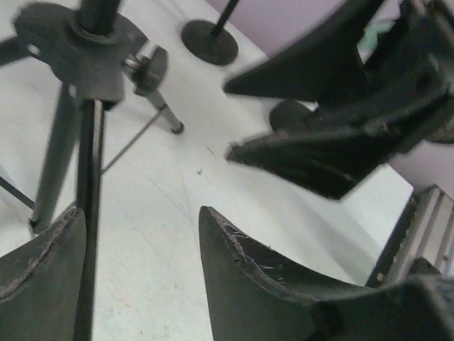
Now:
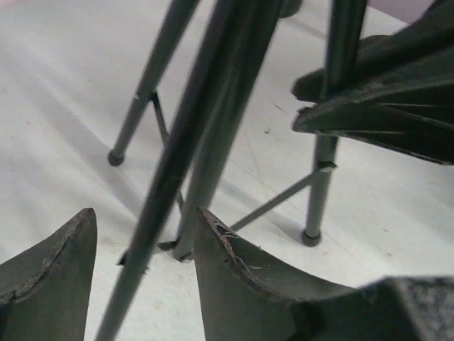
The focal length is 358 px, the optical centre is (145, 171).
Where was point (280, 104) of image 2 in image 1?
[211, 145]
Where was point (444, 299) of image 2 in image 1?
on the gripper
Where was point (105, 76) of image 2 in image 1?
[49, 86]
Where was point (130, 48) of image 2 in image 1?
hidden
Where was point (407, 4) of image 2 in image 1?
hidden
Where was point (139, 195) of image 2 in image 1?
hidden
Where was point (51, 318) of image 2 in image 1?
on the gripper
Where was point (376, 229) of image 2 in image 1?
hidden
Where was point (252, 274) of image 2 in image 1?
on the gripper
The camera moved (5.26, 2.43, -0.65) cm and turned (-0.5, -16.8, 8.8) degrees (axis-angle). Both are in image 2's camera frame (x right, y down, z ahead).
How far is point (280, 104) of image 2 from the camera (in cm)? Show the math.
Same point in image 1: (211, 145)
Lens distortion: small
Corrected for the turn = (211, 145) rotated by (0.5, 16.8, -8.8) degrees = (323, 119)
Parallax in x = 323 − 280 = 43 px
Pixels from centre = 323 − 145 = 178 px
Depth = (focal length × move right − pixels from centre × move ahead) ÷ parallax = (358 × 5.26 − 178 × (-0.65)) ÷ 43 = (1883.08 − (-115.7)) ÷ 43 = 1998.78 ÷ 43 = 46.5 cm
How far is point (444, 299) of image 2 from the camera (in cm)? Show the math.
Same point in image 1: it moves with the camera, so can't triangulate
Depth by eye ≈ 3.3 cm
